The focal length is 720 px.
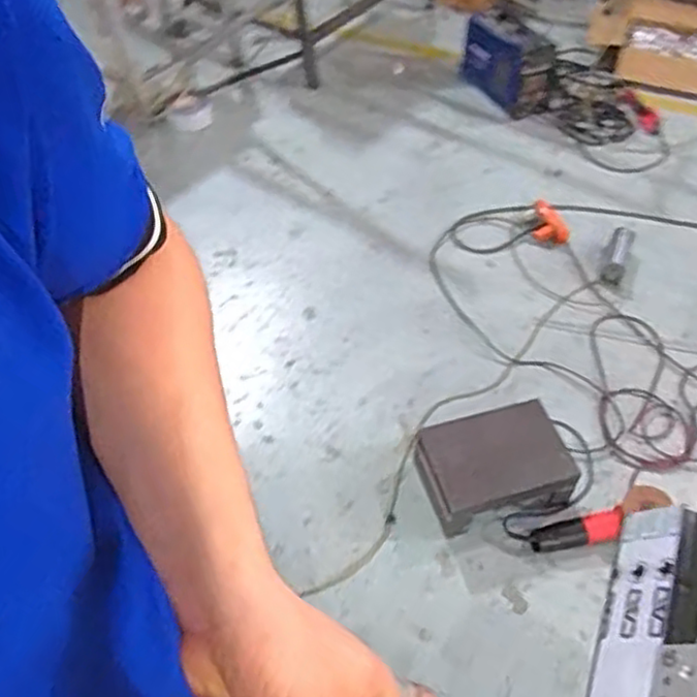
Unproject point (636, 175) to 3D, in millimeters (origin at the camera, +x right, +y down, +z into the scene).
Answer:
(927, -558, 2295)

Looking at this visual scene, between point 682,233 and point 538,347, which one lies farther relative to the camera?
point 682,233

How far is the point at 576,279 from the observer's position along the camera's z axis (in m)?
1.966

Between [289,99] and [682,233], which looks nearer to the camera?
[682,233]

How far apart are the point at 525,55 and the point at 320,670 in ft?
7.987

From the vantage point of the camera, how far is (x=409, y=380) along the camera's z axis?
1745mm

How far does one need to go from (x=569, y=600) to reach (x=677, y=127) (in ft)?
5.601

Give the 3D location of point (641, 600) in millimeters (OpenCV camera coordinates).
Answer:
(202, 173, 493)

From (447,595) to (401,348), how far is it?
2.064 feet

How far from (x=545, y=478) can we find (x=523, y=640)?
30.8 cm

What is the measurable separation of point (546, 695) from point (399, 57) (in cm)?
225.6

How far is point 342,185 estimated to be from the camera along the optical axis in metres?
2.286

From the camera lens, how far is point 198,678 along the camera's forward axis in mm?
331

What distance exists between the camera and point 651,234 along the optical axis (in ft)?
6.860

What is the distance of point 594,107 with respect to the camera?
2.459m

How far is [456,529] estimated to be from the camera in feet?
4.869

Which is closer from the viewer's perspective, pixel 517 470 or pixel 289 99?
pixel 517 470

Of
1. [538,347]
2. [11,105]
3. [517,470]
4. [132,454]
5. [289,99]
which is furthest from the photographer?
[289,99]

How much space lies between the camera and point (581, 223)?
84.39 inches

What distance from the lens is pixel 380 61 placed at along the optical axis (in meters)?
2.740

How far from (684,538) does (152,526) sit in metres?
0.370

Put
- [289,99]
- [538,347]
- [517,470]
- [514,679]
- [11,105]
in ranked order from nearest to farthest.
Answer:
1. [11,105]
2. [514,679]
3. [517,470]
4. [538,347]
5. [289,99]

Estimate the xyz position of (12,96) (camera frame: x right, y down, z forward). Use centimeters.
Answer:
(-10.2, -7.7, 21.8)
